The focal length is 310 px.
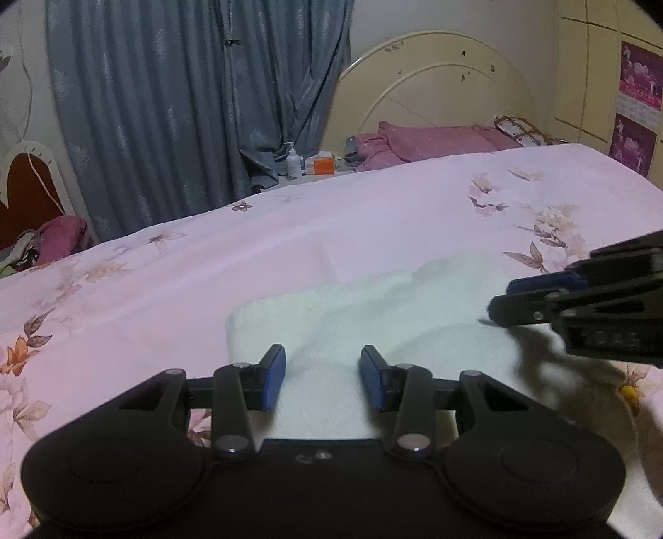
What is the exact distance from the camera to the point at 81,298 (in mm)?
237

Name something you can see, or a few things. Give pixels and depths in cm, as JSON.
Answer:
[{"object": "cream headboard", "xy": [435, 83], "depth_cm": 134.2}, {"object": "pink floral bedsheet", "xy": [166, 290], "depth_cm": 24.3}, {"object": "pump bottle", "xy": [293, 162], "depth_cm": 123.5}, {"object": "small white fluffy garment", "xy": [394, 307], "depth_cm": 18.8}]

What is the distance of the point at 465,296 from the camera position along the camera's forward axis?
0.618 ft

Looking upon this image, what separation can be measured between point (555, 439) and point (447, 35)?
188.1cm

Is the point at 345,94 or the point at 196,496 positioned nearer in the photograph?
the point at 196,496

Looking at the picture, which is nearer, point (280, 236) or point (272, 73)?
point (280, 236)

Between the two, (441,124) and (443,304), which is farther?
(441,124)

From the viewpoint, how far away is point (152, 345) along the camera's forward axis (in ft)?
0.650

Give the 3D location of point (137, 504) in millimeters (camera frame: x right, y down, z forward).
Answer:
(-35, 41, 38)

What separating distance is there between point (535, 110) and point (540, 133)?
304 millimetres

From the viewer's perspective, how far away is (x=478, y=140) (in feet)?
4.610

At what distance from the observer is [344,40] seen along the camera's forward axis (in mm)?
1085

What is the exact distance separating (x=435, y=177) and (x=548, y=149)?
417mm

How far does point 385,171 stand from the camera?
394 millimetres

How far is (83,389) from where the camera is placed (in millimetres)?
164

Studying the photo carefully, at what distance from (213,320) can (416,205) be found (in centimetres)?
24.7

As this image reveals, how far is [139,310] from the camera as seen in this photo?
0.225 metres

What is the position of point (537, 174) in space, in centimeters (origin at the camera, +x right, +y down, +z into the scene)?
(36.2, -18.2, 41.0)
